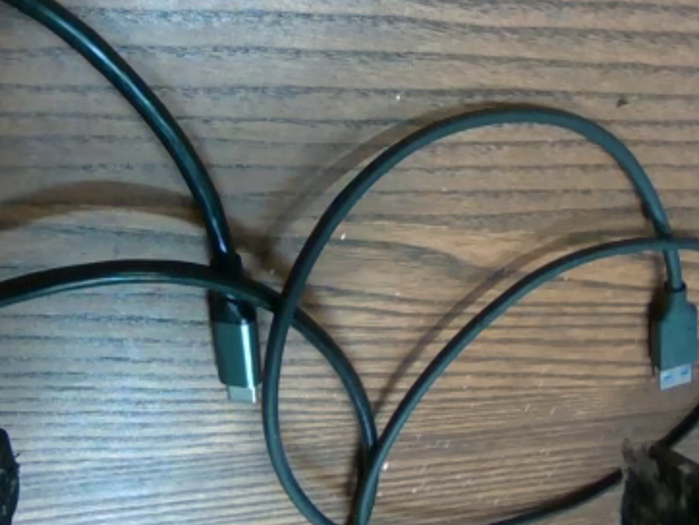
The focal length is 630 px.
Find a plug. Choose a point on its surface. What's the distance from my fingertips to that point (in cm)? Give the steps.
Where the fingertips would meet: pixel (322, 468), depth ≈ 9.5 cm
Plug: pixel (676, 319), depth ≈ 20.7 cm
Forward = object depth - fingertip depth = 20.7 - 9.5 = 11.2 cm
Right of the fingertips ≈ 11.7 cm
Down from the fingertips ≈ -0.9 cm
Straight-line distance = sqrt(forward^2 + right^2 + down^2) = sqrt(11.2^2 + 11.7^2 + (-0.9)^2) = 16.2 cm
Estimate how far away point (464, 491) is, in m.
0.22
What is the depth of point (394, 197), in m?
0.16
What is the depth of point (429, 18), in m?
0.14
